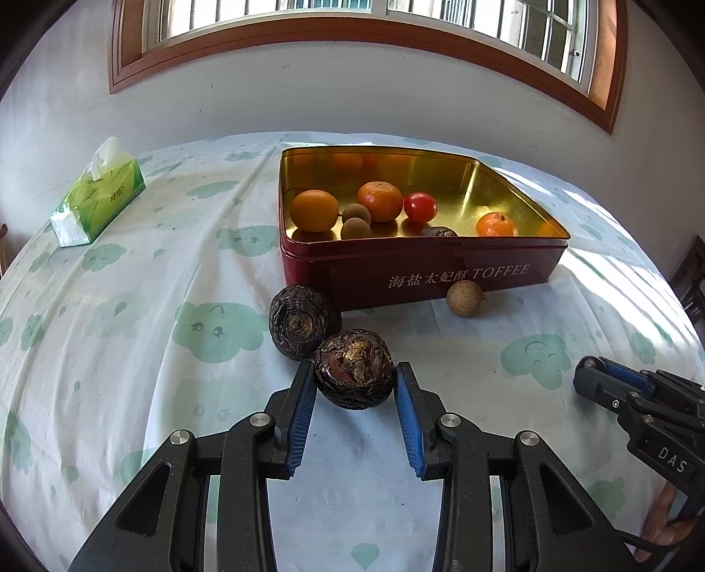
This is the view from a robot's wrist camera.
**Question:** Is point (540, 111) or point (153, 266) the nearer one?
**Answer:** Point (153, 266)

**Question:** How far does point (353, 359) lie from the point of view of this shot (centimeters)?
**Answer:** Approx. 10.9 cm

**Question:** what is the distance from camera to point (513, 152) minus the distance to point (348, 530)
Measure in centimeters.
**Answer:** Approx. 49.1 cm

**Question:** Point (147, 149) vs point (456, 391): is the first one nearer the camera? Write 1 for yes and 0 for no.
**Answer:** 0

**Question:** Measure how far point (147, 149) and point (513, 152) are from each other. Measure in centimeters.
**Answer:** Approx. 104.6 cm

**Question:** How far do you reckon point (348, 530) is from point (353, 359) (centimeters)?
**Answer:** Approx. 7.8 cm

